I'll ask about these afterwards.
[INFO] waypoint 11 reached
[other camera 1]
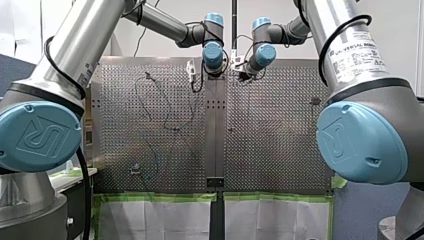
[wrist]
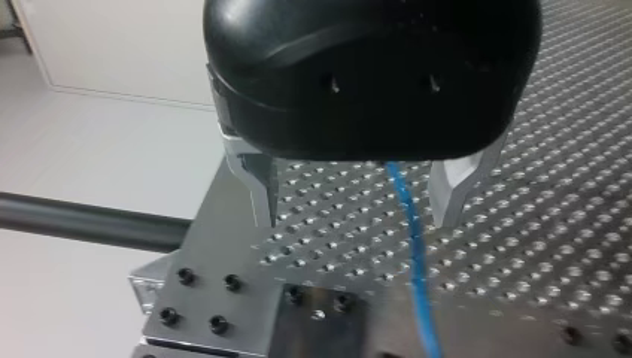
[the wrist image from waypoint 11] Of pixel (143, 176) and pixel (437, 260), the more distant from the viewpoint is pixel (143, 176).
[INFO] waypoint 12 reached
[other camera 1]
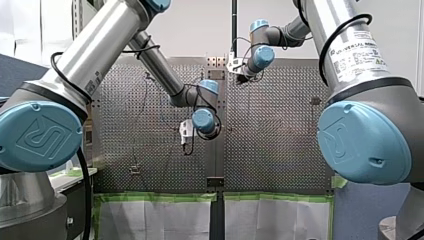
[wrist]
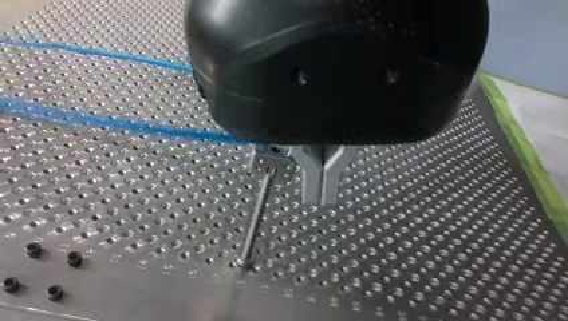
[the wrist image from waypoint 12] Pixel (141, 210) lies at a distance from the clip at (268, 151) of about 0.5 feet.
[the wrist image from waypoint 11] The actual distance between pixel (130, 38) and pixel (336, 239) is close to 4.5 feet.
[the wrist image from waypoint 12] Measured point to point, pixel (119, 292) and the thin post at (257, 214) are 0.4 feet apart.
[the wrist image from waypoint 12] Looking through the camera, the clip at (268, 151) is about 0.9 feet away.
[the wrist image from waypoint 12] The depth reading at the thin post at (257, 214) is 1.0 feet.
